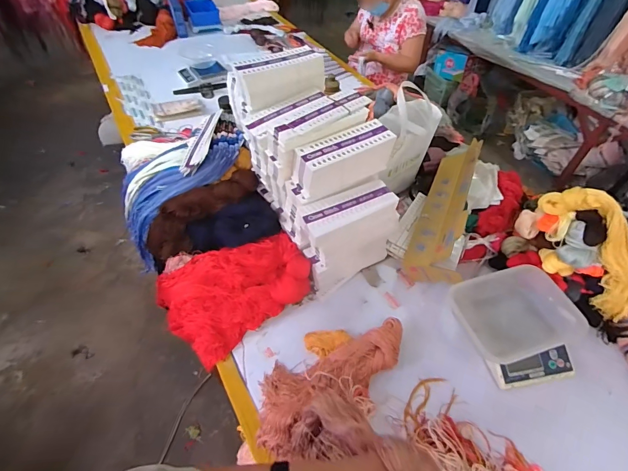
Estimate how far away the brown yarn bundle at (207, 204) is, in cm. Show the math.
Edge pixels: (155, 260), (251, 170)
True size ≈ 38.0 cm
Size in pixels = √((251 - 155)² + (260 - 170)²) = 132 px
Focal length ≈ 350 px
Distance from the camera = focal length · true size / size in pixels = 350 · 38.0 / 132 = 100.8 cm
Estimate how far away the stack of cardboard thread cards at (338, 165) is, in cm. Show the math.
Edge pixels: (293, 178), (396, 137)
True size ≈ 27.5 cm
Size in pixels = √((396 - 293)² + (178 - 137)²) = 111 px
Distance from the camera = focal length · true size / size in pixels = 350 · 27.5 / 111 = 86.7 cm
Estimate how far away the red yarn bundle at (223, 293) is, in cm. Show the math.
Edge pixels: (171, 332), (291, 240)
True size ≈ 40.7 cm
Size in pixels = √((291 - 171)² + (332 - 240)²) = 151 px
Distance from the camera = focal length · true size / size in pixels = 350 · 40.7 / 151 = 94.3 cm
